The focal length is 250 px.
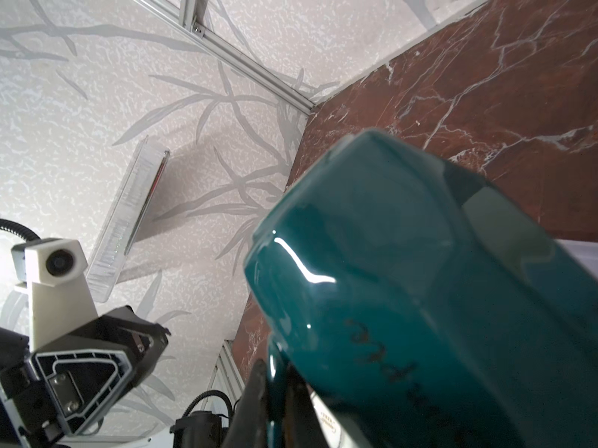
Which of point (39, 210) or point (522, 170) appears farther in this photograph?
point (39, 210)

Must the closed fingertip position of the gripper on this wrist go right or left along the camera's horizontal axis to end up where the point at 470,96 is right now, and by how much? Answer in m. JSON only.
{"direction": "right", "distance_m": 0.229}

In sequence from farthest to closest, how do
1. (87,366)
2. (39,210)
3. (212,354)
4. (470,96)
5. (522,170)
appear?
(212,354) → (39,210) → (470,96) → (522,170) → (87,366)

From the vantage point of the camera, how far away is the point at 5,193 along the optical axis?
1.583ft

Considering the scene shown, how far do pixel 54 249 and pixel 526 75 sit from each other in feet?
1.617

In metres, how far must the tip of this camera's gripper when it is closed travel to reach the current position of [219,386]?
0.720

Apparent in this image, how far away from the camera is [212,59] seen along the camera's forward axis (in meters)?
0.673

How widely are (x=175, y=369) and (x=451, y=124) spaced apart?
0.829 metres

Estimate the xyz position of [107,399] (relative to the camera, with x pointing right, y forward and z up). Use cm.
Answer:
(-13.6, 16.4, -11.6)

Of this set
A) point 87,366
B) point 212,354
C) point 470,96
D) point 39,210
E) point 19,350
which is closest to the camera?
point 87,366

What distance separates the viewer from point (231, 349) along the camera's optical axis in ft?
2.313

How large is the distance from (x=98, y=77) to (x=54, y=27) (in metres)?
0.114

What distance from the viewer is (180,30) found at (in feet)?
2.049

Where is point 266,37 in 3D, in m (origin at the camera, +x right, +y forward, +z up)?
(-0.082, 0.608, 0.423)

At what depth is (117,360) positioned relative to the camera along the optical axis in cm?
16.0

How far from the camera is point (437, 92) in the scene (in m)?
0.399

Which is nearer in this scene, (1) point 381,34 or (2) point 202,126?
(1) point 381,34

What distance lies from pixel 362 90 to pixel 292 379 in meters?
0.599

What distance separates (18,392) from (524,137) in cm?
49.0

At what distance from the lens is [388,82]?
1.651 feet

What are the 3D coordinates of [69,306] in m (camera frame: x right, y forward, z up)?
(-0.202, 0.200, -0.068)

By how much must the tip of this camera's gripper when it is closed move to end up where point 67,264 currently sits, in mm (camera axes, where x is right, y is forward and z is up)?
(-187, 98, 19)

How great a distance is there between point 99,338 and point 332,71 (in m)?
0.691

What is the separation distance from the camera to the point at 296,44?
60.6 cm

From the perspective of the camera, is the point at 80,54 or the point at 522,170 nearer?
the point at 522,170

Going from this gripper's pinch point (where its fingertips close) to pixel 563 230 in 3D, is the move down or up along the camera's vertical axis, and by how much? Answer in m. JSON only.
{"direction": "up", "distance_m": 0.046}

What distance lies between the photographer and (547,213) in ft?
0.825
